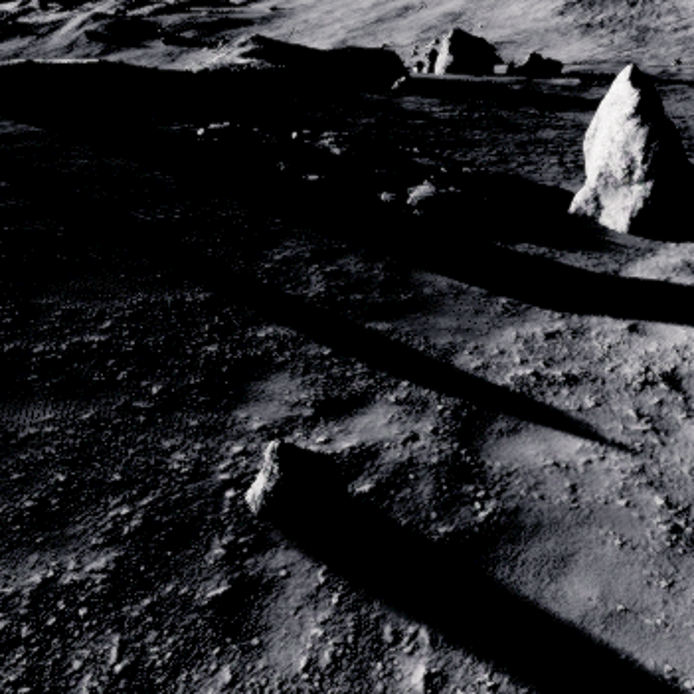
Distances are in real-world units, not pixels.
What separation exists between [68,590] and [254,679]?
118 centimetres

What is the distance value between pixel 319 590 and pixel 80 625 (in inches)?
51.9

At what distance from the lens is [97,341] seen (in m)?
5.96

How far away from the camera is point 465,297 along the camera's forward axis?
8.36m

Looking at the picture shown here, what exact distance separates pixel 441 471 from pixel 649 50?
6605 cm

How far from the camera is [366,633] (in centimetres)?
338

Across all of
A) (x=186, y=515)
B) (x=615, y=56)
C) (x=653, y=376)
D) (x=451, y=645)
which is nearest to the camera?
(x=451, y=645)

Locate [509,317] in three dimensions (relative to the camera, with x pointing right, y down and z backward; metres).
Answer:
(1.97, -0.34, -7.94)

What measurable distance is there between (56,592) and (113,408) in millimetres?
1880

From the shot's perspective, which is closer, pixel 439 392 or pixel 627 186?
pixel 439 392

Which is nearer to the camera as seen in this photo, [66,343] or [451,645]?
[451,645]

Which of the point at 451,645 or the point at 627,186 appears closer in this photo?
the point at 451,645

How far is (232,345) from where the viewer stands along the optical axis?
6346mm

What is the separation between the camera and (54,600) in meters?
3.33

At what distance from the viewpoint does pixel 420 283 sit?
8.61m

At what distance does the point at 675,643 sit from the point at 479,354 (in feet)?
12.1

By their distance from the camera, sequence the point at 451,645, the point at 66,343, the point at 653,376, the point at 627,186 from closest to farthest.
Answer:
the point at 451,645, the point at 66,343, the point at 653,376, the point at 627,186

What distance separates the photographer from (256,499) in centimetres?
406

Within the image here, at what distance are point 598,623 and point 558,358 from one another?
12.0 feet

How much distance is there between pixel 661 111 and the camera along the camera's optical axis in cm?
1250

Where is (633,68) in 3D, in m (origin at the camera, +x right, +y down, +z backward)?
(5.40, -5.25, -12.61)

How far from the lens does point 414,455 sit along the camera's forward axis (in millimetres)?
4921

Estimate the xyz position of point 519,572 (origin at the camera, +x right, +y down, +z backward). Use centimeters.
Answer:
(104, 139, -389)
